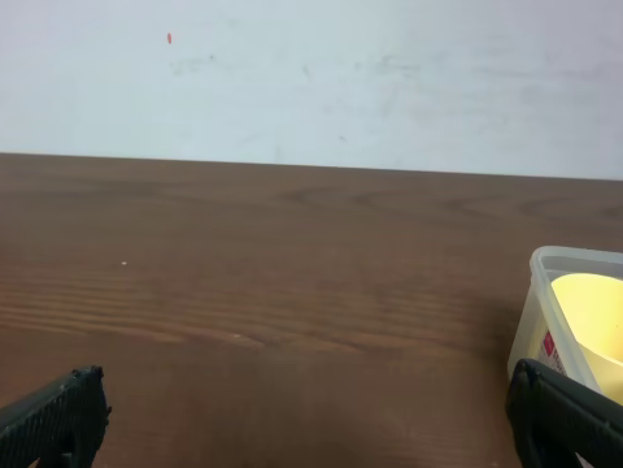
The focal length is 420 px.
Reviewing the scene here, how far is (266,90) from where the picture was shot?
55.2cm

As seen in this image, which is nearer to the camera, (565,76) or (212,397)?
(212,397)

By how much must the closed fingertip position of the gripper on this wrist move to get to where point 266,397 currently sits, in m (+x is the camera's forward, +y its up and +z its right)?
(0.191, -0.077, -0.027)

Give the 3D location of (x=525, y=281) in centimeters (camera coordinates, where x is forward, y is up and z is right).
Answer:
(41.0, -4.6, 20.5)

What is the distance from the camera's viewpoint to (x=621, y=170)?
0.601 metres

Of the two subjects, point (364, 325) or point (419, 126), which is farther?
point (419, 126)

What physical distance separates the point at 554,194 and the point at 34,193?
0.680 m

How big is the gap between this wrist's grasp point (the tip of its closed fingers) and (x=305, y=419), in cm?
19.9

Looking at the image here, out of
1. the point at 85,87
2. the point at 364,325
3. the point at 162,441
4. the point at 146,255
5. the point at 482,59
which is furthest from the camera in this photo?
the point at 85,87

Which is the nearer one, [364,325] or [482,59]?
[364,325]

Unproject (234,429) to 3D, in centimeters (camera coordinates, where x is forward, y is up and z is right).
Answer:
(26.5, -12.4, -4.9)

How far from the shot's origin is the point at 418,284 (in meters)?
0.400

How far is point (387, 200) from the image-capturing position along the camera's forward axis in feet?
1.767

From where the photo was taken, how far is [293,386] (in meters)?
0.295

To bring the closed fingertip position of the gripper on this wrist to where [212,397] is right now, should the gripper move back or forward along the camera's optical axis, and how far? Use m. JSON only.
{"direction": "forward", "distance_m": 0.188}

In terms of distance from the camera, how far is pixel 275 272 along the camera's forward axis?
40.4cm

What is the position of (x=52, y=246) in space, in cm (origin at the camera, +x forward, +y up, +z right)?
(42.1, -1.3, -26.5)

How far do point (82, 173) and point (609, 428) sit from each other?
0.627 meters

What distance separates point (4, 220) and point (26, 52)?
0.240 metres

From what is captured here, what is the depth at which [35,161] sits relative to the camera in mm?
593

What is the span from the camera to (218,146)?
599mm

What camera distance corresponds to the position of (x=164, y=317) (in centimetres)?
34.4

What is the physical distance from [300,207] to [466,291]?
0.216 meters

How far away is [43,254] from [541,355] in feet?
1.425

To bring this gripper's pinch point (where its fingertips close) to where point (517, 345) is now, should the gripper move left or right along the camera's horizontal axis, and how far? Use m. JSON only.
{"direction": "right", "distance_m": 0.145}

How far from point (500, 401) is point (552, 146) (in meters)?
0.421

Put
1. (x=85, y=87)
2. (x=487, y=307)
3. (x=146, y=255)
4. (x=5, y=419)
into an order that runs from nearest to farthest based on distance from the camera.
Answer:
(x=5, y=419) → (x=487, y=307) → (x=146, y=255) → (x=85, y=87)
